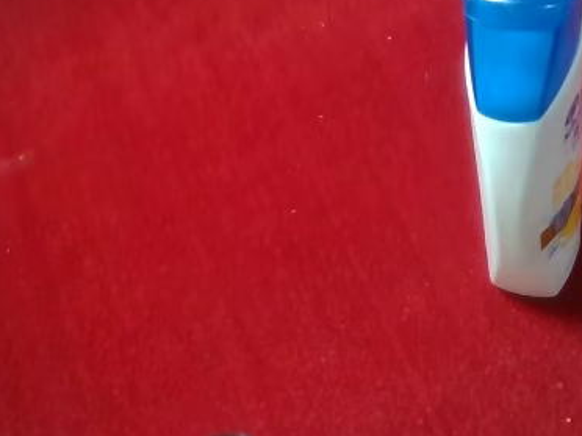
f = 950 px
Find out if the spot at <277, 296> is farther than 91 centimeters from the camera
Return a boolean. False
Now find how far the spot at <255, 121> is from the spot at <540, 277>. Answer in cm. About 15.4 centimeters
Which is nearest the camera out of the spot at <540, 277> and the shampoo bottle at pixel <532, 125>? The shampoo bottle at pixel <532, 125>
